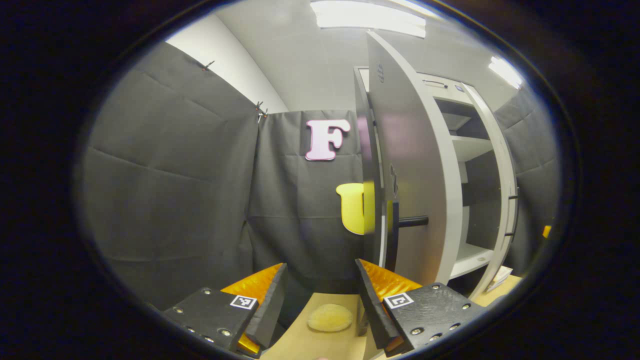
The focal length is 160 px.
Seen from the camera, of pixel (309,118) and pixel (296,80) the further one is pixel (296,80).
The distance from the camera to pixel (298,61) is 161.7 centimeters.
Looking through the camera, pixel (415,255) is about 14.5 centimeters away.
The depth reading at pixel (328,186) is 93.2 centimeters.
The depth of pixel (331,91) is 230.8 centimeters.
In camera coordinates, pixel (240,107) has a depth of 90.1 centimeters.
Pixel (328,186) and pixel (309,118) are 60.5 centimeters apart.
